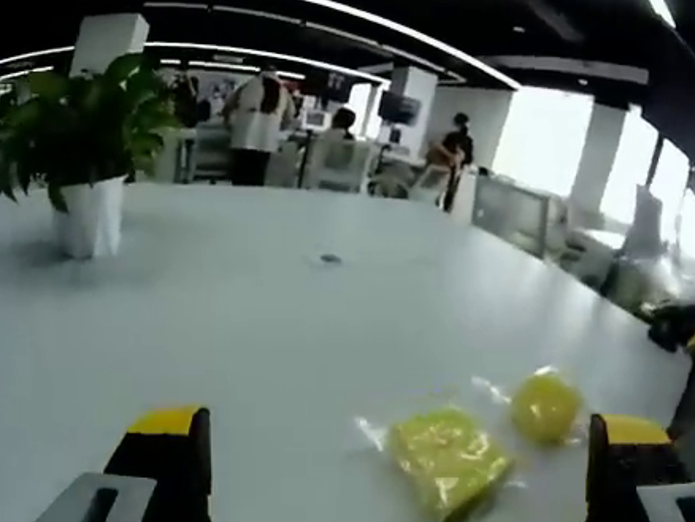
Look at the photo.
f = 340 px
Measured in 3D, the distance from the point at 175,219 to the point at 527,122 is 227 in.
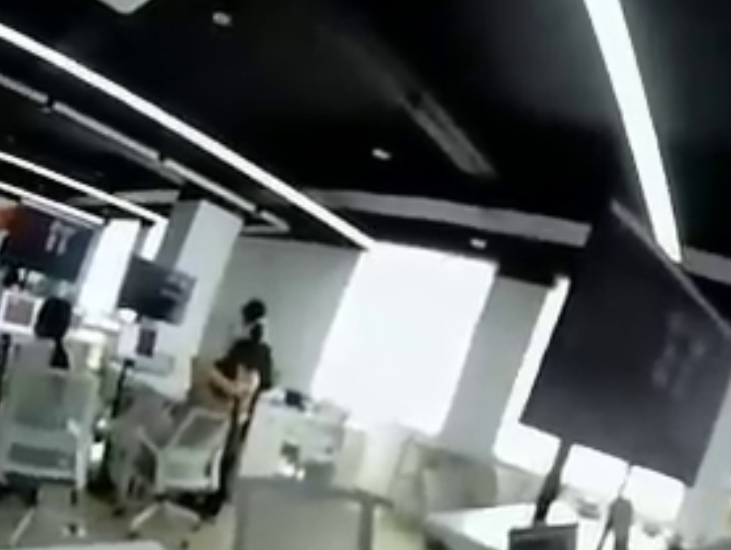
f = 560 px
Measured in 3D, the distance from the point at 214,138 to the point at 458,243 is 104 in.
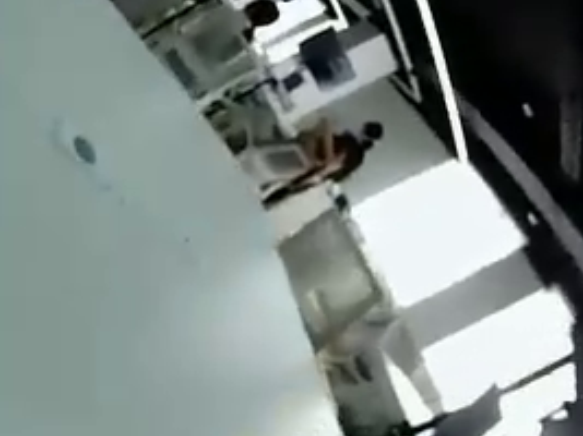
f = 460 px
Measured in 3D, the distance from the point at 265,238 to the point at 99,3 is 27 in.
